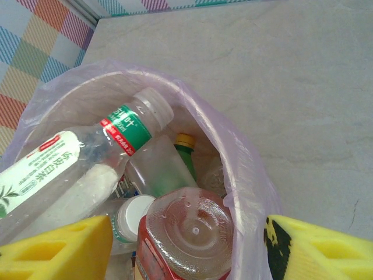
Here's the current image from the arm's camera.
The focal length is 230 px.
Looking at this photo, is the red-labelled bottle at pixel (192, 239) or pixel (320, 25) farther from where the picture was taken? pixel (320, 25)
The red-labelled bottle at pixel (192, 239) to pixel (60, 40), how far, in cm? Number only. 85.3
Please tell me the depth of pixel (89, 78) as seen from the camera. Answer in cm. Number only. 22.3
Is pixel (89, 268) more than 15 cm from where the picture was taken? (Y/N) N
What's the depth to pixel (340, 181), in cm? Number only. 35.4
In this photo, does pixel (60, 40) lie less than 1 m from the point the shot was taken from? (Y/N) Y
